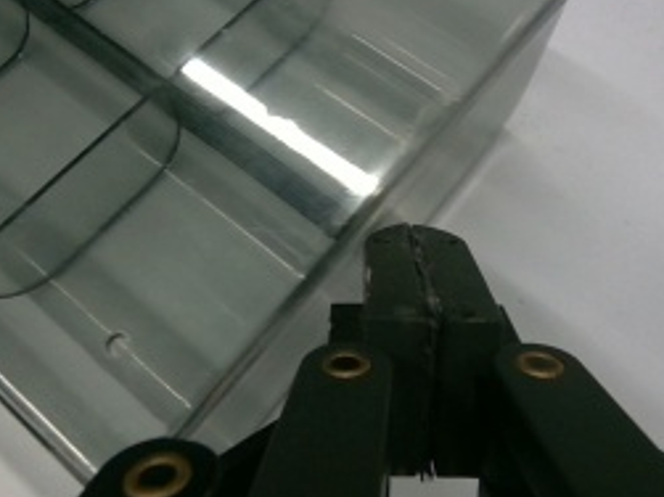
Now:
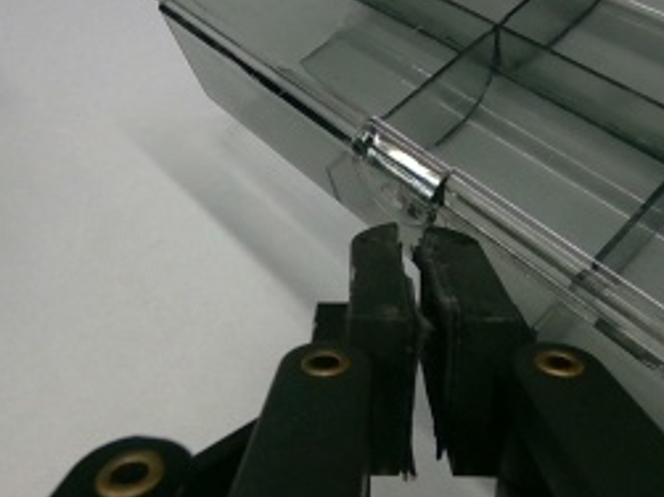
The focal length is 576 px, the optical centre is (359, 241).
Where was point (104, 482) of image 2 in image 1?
on the gripper
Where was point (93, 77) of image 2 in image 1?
out of view
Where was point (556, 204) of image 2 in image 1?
[70, 142]
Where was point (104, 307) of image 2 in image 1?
out of view
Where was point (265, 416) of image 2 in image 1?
on the gripper
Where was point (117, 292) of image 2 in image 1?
out of view
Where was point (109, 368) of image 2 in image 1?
out of view
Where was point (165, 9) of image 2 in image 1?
out of view
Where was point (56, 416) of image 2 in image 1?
out of view
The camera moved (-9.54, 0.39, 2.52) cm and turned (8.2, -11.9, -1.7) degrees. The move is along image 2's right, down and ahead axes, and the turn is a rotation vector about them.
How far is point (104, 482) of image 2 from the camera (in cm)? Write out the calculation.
Match in image 1: it moves with the camera, so can't triangulate
Depth by eye ≈ 5.7 cm
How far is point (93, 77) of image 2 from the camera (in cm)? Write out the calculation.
Match in image 1: out of view, so can't triangulate
Depth by eye ≈ 20.8 cm
